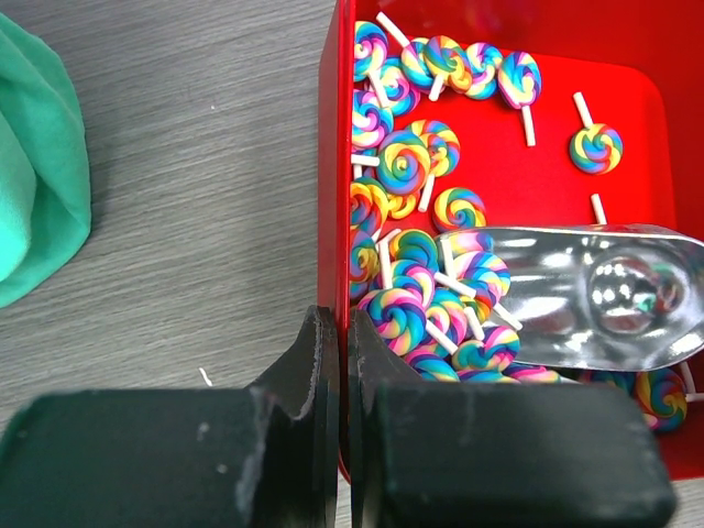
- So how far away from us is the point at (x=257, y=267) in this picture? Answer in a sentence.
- The point at (x=257, y=267) lies at roughly 22.5 cm from the camera.
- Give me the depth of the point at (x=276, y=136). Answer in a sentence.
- The camera sees the point at (x=276, y=136) at a depth of 23.6 cm.
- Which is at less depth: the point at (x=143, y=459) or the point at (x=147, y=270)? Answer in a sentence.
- In this photo, of the point at (x=143, y=459) and the point at (x=147, y=270), the one closer to the camera is the point at (x=143, y=459).
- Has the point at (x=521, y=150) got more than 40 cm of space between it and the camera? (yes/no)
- no
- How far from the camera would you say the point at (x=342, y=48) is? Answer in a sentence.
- The distance from the camera to the point at (x=342, y=48) is 12.0 cm.
